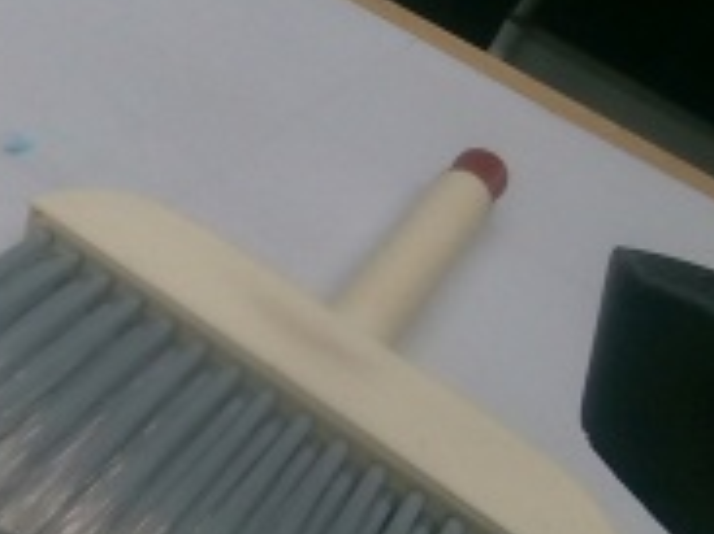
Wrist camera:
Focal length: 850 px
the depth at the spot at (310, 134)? The spot at (310, 134) sits about 33.2 cm away.
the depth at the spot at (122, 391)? The spot at (122, 391) sits about 17.7 cm away.
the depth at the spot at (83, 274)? The spot at (83, 274) sits about 19.6 cm away.
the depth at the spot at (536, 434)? The spot at (536, 434) sits about 25.0 cm away.
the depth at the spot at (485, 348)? The spot at (485, 348) sits about 27.2 cm away.
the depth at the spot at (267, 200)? The spot at (267, 200) sits about 28.4 cm away.
